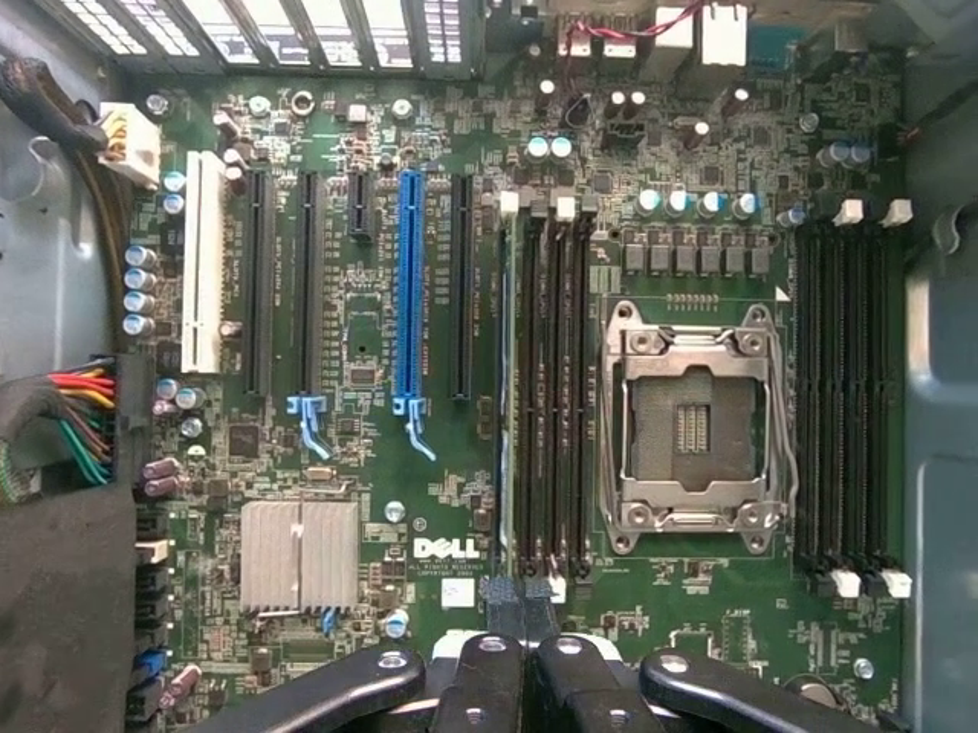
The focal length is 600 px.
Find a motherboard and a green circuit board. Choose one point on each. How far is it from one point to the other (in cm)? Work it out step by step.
Motherboard: pixel (544, 321), depth ≈ 24.7 cm
Green circuit board: pixel (691, 591), depth ≈ 24.8 cm
Gap in the image plane ≈ 12.8 cm
Depth gap = 24.8 - 24.7 = 0.1 cm
Distance = sqrt(gap in the image plane^2 + depth gap^2) = sqrt(12.8^2 + 0.1^2) = 12.8 cm
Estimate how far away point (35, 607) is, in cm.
17.0
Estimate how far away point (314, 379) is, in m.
0.239
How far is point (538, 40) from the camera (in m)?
0.245
